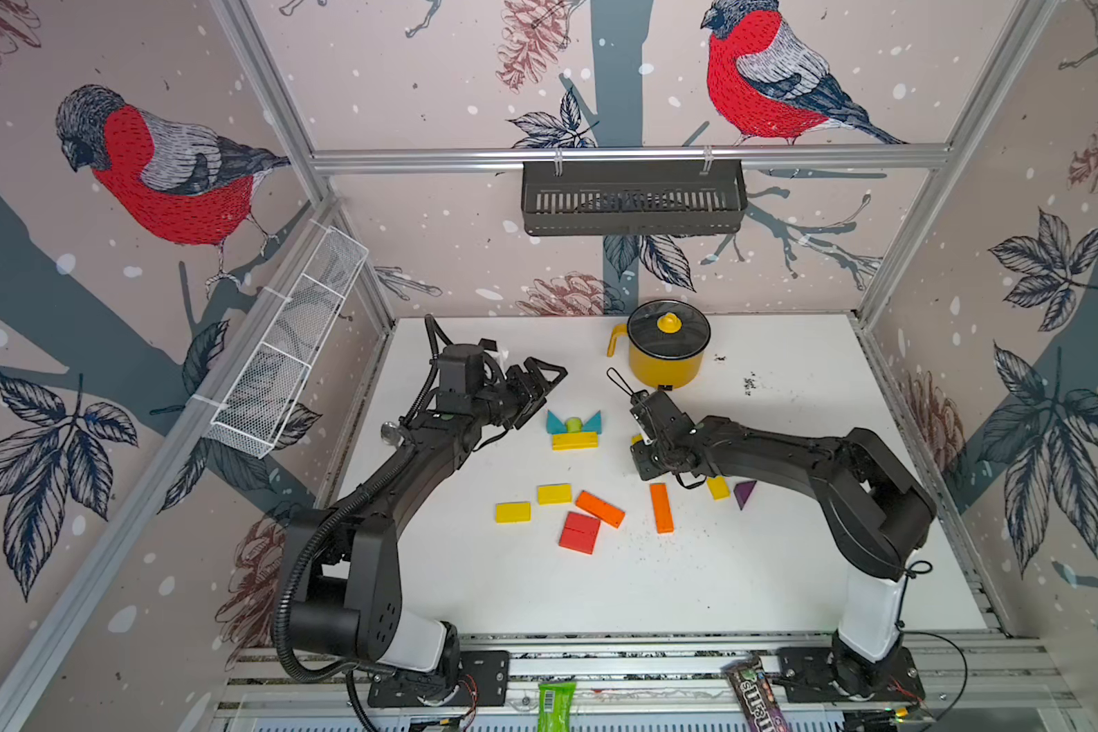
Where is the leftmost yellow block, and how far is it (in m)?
(506, 512), 0.913 m
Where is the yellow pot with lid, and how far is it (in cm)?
(667, 340), 106.3 cm
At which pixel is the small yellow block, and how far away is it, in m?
(561, 496), 0.924 m
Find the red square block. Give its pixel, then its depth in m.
(580, 532), 0.907 m
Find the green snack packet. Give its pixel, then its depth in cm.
(555, 700), 71.5 cm
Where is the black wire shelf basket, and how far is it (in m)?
(598, 197), 1.075 m
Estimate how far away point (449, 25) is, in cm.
80.2
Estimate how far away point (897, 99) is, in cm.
88.4
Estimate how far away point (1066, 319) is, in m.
0.69
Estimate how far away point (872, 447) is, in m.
0.53
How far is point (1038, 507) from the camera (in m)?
0.76
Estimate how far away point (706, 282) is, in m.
1.21
